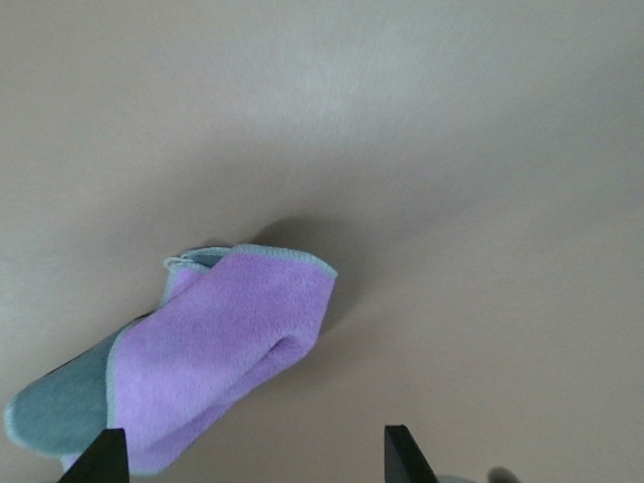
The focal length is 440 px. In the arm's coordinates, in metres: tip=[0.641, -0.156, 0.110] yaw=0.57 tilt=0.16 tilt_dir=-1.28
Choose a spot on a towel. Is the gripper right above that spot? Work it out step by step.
Towel: pixel (239, 315)
Going straight down, the gripper lands at: (271, 338)
Gap right in the image ≈ -0.018 m
Gap up in the image ≈ 0.013 m
Image right, in the arm's axes = (cos(yaw), sin(yaw)) = (cos(0.57), sin(0.57)) = (0.842, 0.540)
Image up, in the arm's axes = (-sin(yaw), cos(yaw)) = (-0.540, 0.842)
Move = gap right · image right + gap up · image up = -0.018 · (0.842, 0.540) + 0.013 · (-0.540, 0.842) = (-0.022, 0.001) m
Goal = tip + move = (0.641, -0.156) + (-0.022, 0.001) = (0.619, -0.155) m
Distance to move = √((-0.022)² + 0.001²) = 0.022 m
Lined up (within 0.02 m)? 0.022 ≥ 0.02, so no
